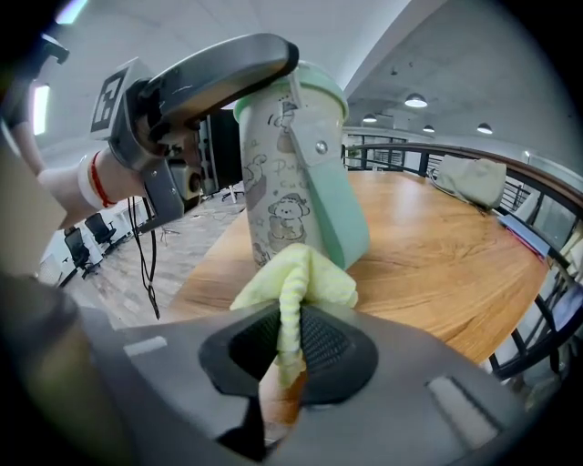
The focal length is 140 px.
Which is more close to camera, the yellow cloth at (296, 282) or the spot at pixel (245, 256)?
=> In the depth comparison of the yellow cloth at (296, 282) and the spot at pixel (245, 256), the closer one is the yellow cloth at (296, 282).
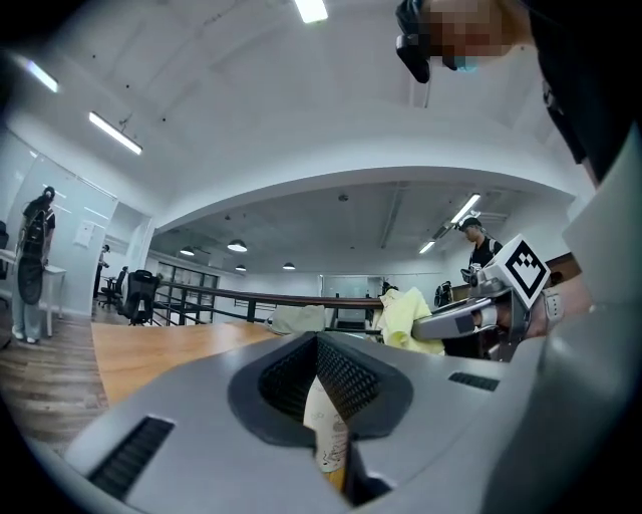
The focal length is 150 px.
Which is more close to camera, the spot at pixel (187, 170) or the spot at pixel (447, 172)?
=> In the depth comparison of the spot at pixel (187, 170) and the spot at pixel (447, 172), the closer one is the spot at pixel (447, 172).
